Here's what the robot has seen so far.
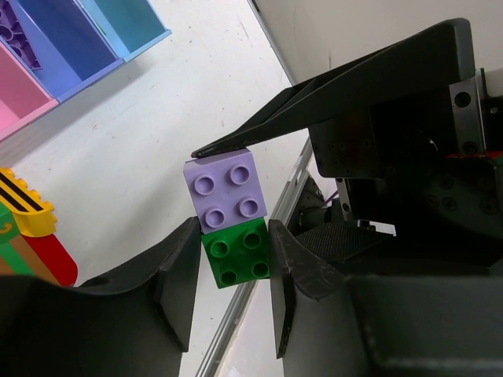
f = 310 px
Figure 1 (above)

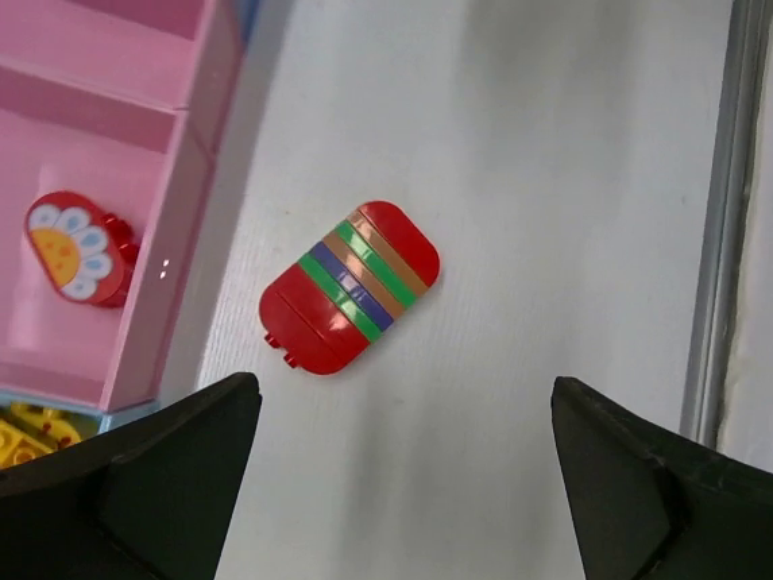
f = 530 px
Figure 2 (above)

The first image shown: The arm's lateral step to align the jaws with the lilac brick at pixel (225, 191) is 0.4 cm to the left.
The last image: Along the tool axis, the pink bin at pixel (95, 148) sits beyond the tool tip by 20.1 cm.
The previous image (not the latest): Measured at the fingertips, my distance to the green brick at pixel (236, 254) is 1.3 cm.
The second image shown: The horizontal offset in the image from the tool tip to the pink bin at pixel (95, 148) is 19.3 cm to the left.
